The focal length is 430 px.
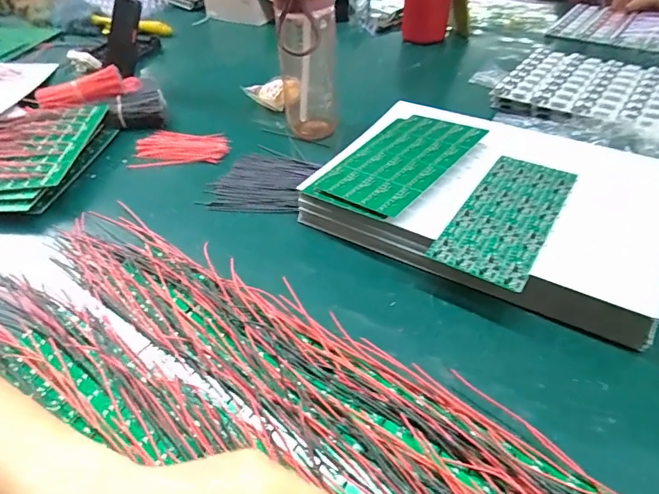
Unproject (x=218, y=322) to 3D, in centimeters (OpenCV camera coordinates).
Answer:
(-9.3, 6.3, 36.4)

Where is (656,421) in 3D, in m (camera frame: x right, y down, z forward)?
(0.223, 0.119, 0.296)

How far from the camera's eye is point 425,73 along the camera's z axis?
95.0 centimetres

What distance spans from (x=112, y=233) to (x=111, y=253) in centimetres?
4.0

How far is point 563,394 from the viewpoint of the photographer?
0.314m

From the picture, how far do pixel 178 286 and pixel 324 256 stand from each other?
140 millimetres

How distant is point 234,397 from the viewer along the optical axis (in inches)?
12.57

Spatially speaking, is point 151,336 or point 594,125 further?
point 594,125

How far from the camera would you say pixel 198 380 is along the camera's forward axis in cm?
32.9

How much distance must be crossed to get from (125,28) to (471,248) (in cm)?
67.7

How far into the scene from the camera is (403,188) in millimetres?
416

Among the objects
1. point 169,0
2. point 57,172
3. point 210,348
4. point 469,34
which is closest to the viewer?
point 210,348

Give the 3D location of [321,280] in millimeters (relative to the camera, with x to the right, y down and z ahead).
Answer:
(-8, 31, 406)

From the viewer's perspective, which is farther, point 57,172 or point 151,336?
point 57,172

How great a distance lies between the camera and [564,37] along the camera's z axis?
0.782 meters

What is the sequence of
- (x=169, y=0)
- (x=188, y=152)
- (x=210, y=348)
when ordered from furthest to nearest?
(x=169, y=0) > (x=188, y=152) > (x=210, y=348)

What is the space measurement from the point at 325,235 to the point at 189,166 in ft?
0.759

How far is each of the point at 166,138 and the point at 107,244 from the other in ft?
0.729

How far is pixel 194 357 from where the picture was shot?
34.2cm

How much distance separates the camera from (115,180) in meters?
0.542

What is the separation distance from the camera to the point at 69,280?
42.2cm

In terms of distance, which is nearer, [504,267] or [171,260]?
[504,267]

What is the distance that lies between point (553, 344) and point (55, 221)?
20.35 inches
